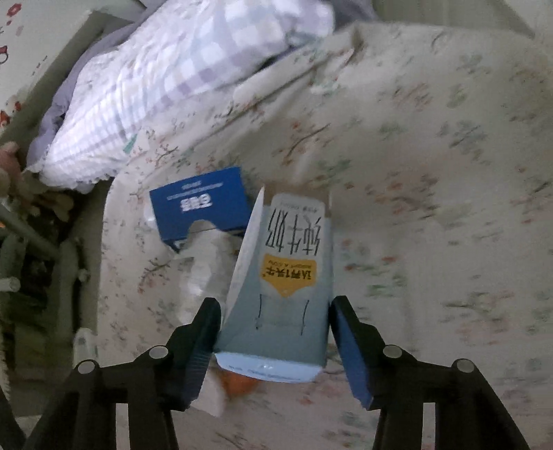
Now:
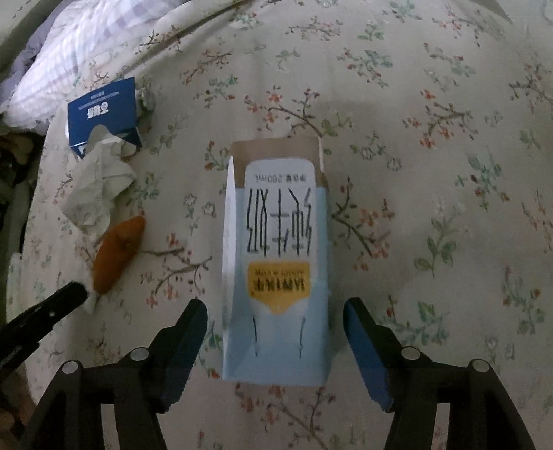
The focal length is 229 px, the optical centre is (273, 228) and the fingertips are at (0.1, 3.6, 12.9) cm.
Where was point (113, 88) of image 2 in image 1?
[213, 178]
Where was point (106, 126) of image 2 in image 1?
[212, 221]
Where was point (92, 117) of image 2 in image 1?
[189, 210]
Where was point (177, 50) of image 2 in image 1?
[261, 122]
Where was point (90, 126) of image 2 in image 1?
[188, 220]
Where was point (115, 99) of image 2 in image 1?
[219, 191]
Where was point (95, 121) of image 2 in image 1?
[194, 215]
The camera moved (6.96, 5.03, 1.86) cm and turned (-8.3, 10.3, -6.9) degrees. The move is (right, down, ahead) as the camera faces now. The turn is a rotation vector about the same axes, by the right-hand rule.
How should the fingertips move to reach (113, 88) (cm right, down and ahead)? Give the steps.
Match in image 1: (213, 178)
Lens distortion: too large to triangulate
Depth by eye ≈ 13.3 cm
Right of the camera ≈ -13.7 cm
Down from the camera ≈ -12.0 cm
Offset = (right, down, depth) − fingertips = (-13.7, -12.0, 13.3) − (0.1, 3.6, 12.9) = (-13.8, -15.6, 0.4) cm
Between the fingers? no
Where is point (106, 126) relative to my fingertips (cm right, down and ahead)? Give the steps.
Match in image 1: (212, 221)
Lens distortion: too large to triangulate
Depth by eye ≈ 14.4 cm
Right of the camera ≈ -14.4 cm
Down from the camera ≈ -8.8 cm
Offset = (right, down, depth) − fingertips = (-14.4, -8.8, 14.4) − (0.1, 3.6, 12.9) = (-14.5, -12.4, 1.5) cm
Between the fingers? no
